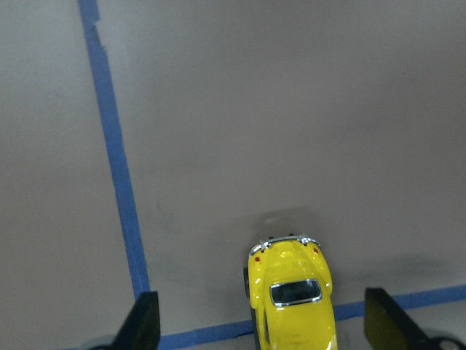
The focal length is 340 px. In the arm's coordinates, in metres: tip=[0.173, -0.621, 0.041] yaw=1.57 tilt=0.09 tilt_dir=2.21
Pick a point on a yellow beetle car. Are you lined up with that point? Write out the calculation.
Yellow beetle car: at (287, 273)
Spot straight below the gripper: (252, 277)
Error right in the picture ~ 0.018 m
Error up in the picture ~ 0.003 m
Picture right, in the arm's axes = (cos(yaw), sin(yaw)) = (cos(1.57), sin(1.57)) = (0.001, 1.000)
Picture up, in the arm's axes = (-sin(yaw), cos(yaw)) = (-1.000, 0.001)
Move = error right * picture right + error up * picture up = 0.018 * (0.001, 1.000) + 0.003 * (-1.000, 0.001) = (-0.003, 0.018) m
Goal = tip + move = (0.173, -0.621) + (-0.003, 0.018) = (0.170, -0.603) m
Length of the move = sqrt((-0.003)**2 + 0.018**2) = 0.018 m
Lined up (within 0.02 m)? 0.018 < 0.02, so yes
